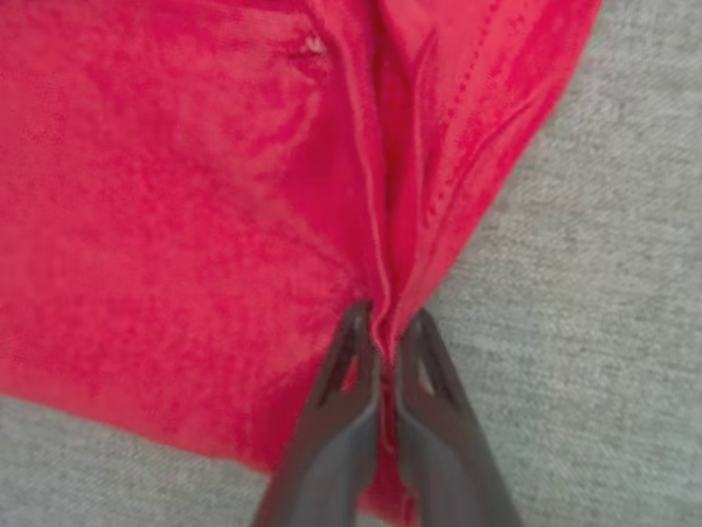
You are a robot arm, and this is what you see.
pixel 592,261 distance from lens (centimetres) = 10
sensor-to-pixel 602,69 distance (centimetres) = 9
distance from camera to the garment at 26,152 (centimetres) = 11
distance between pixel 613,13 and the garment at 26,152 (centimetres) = 11
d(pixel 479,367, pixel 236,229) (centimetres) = 5
